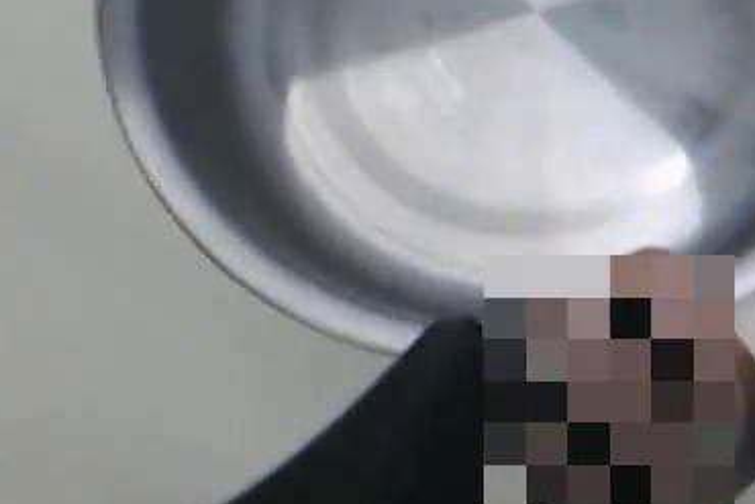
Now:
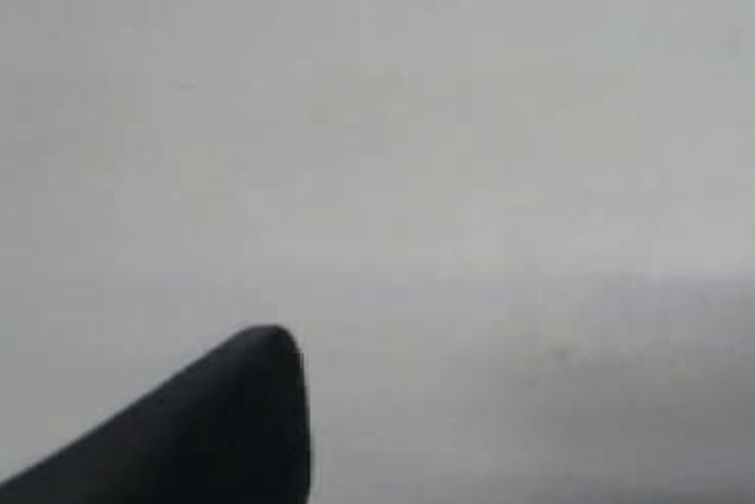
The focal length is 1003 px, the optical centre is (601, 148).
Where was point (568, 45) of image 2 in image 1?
out of view
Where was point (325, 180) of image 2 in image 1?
out of view
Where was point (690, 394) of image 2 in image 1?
out of view
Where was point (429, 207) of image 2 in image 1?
out of view
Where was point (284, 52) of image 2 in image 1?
out of view
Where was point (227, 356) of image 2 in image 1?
on the gripper
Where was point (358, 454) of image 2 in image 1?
out of view
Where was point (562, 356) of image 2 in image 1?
out of view
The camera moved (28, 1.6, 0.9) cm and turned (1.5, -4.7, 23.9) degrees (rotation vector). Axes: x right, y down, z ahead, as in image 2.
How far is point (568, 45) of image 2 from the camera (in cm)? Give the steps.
In image 1: out of view, so can't triangulate
Estimated depth ≈ 20.2 cm
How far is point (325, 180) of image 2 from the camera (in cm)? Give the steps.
In image 1: out of view, so can't triangulate
Estimated depth ≈ 20.6 cm
